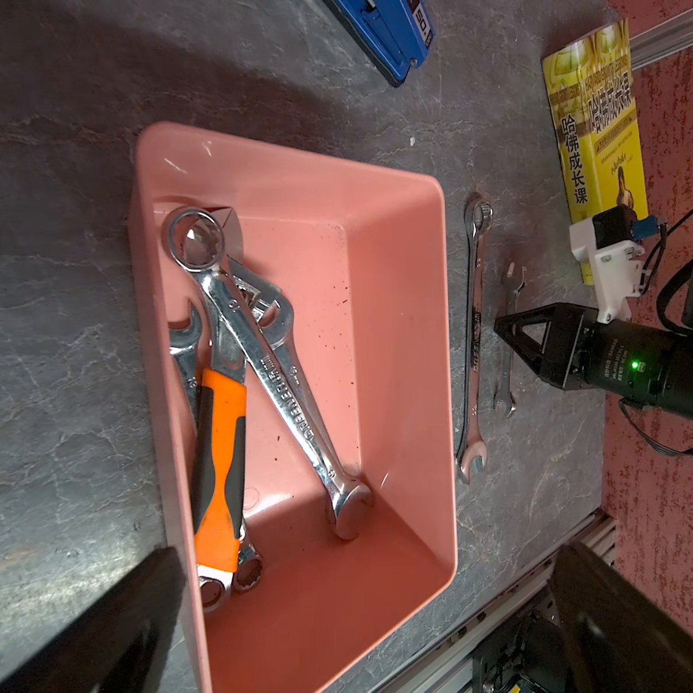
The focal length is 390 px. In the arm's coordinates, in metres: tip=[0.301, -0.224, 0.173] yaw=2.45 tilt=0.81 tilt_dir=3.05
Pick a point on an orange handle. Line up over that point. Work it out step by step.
Orange handle: pixel (220, 455)
Where the gripper would land: (182, 430)
Gap right in the image ≈ 0.013 m
Gap up in the image ≈ -0.011 m
Image right, in the arm's axes = (cos(yaw), sin(yaw)) = (cos(2.45), sin(2.45)) = (-0.770, 0.638)
Image up, in the arm's axes = (-sin(yaw), cos(yaw)) = (-0.638, -0.770)
Move = gap right * image right + gap up * image up = 0.013 * (-0.770, 0.638) + (-0.011) * (-0.638, -0.770) = (-0.003, 0.017) m
Goal = tip + move = (0.301, -0.224) + (-0.003, 0.017) = (0.298, -0.207) m
Distance to move = sqrt((-0.003)^2 + 0.017^2) = 0.017 m
Lined up to begin with (within 0.02 m)? 0.017 < 0.02, so yes
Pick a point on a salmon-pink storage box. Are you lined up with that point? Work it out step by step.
Salmon-pink storage box: pixel (358, 301)
Where the gripper would land: (182, 430)
Gap right in the image ≈ 0.120 m
Gap up in the image ≈ 0.070 m
Image right, in the arm's axes = (cos(yaw), sin(yaw)) = (cos(2.45), sin(2.45)) = (-0.770, 0.638)
Image up, in the arm's axes = (-sin(yaw), cos(yaw)) = (-0.638, -0.770)
Move = gap right * image right + gap up * image up = 0.120 * (-0.770, 0.638) + 0.070 * (-0.638, -0.770) = (-0.137, 0.023) m
Goal = tip + move = (0.301, -0.224) + (-0.137, 0.023) = (0.164, -0.201) m
Distance to move = sqrt((-0.137)^2 + 0.023^2) = 0.139 m
Lined up (within 0.02 m)? 0.139 >= 0.02, so no
